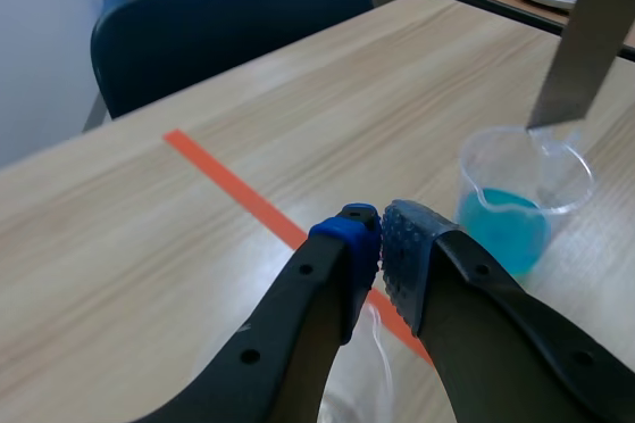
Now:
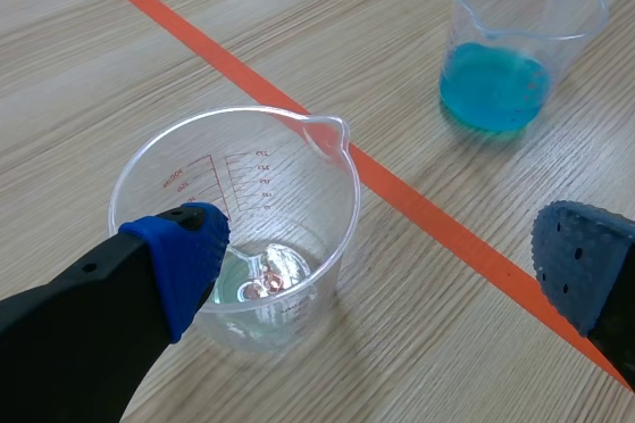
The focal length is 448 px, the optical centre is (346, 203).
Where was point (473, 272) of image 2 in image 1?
hidden
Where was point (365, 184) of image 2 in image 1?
[386, 327]
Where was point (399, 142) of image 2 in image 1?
hidden
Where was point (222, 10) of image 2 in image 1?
[257, 157]
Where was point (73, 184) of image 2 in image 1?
[134, 336]
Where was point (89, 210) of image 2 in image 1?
[149, 363]
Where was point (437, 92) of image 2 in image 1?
hidden
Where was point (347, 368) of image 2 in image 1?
out of view
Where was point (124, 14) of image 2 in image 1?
[174, 164]
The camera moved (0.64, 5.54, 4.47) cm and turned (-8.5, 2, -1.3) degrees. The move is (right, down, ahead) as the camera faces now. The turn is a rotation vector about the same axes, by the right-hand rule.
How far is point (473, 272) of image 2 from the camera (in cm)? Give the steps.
Match in image 1: hidden, so can't triangulate
Depth ≈ 25.0 cm
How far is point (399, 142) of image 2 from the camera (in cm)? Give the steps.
Match in image 1: hidden, so can't triangulate
Depth ≈ 30.7 cm
